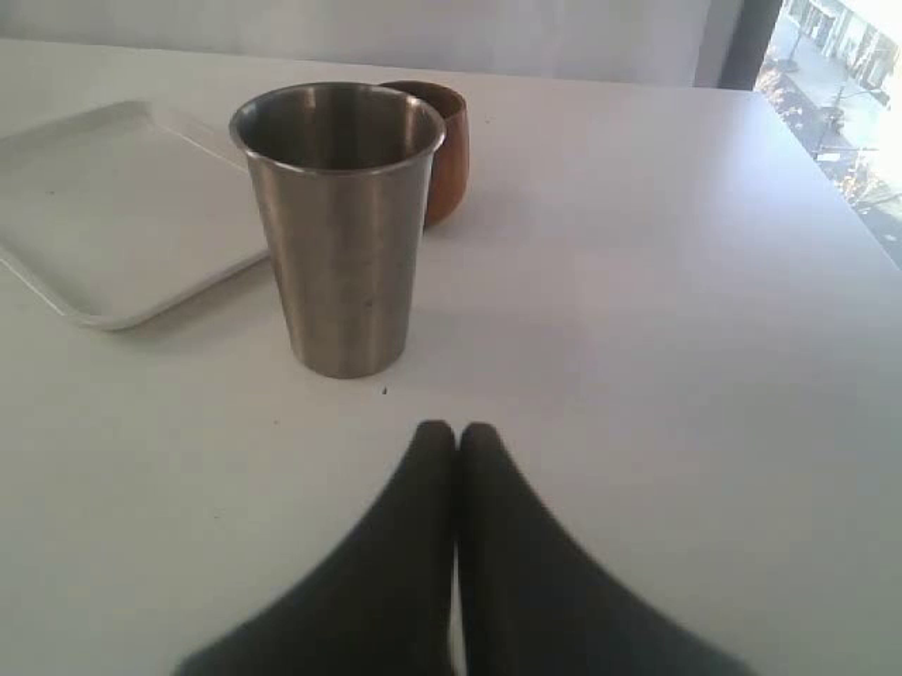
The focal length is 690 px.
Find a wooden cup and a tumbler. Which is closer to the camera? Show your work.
Wooden cup: pixel (450, 169), depth ≈ 44.0 cm
Tumbler: pixel (344, 227), depth ≈ 27.6 cm
Comparison: 27.6 < 44.0
Closer to the camera: tumbler
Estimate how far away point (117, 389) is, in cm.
33.5
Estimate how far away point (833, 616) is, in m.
0.259
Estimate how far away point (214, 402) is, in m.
0.332
